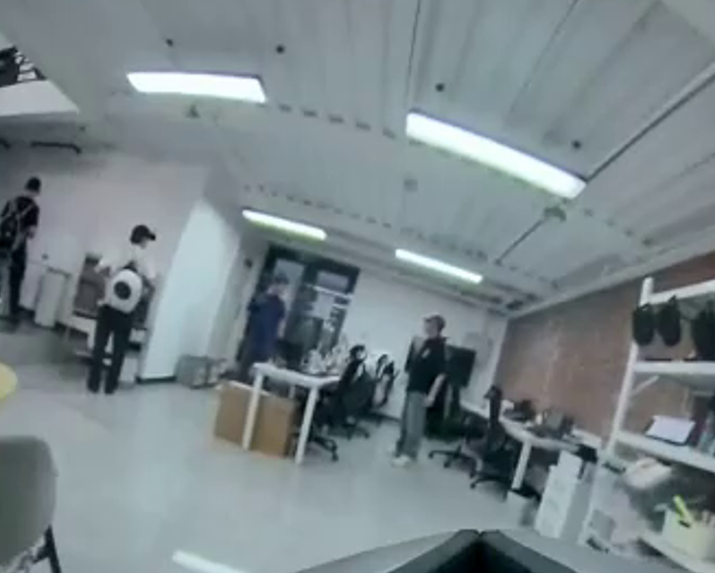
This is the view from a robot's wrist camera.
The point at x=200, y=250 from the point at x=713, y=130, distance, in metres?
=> The distance is about 5.355 metres.
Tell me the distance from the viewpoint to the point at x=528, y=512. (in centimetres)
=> Roughly 204.6 centimetres from the viewpoint.
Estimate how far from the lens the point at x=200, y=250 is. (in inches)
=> Roughly 184.0 inches from the viewpoint.
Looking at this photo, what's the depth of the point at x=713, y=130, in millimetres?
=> It's roughly 1197 millimetres from the lens.
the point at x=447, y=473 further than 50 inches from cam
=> yes
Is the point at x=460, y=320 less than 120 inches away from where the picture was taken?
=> no
